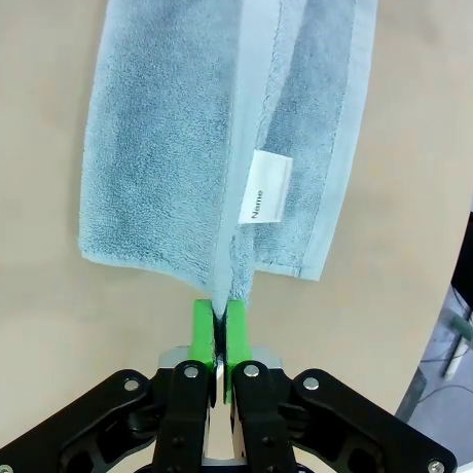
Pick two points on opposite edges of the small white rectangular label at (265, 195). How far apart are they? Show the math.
Real span ~ 4.6 cm
Edges: (259, 223), (274, 154)
Apparent span = sqrt((274 - 259)**2 + (223 - 154)**2) = 71 px
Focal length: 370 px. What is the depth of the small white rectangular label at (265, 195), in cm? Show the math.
Distance = focal length * real span / apparent span = 370 * 4.6 / 71 = 24.0 cm
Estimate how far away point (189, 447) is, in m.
0.079
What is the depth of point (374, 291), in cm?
28.2
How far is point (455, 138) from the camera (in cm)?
25.0
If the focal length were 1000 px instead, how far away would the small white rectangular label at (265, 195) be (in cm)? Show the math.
Distance = focal length * real span / apparent span = 1000 * 4.6 / 71 = 64.8 cm
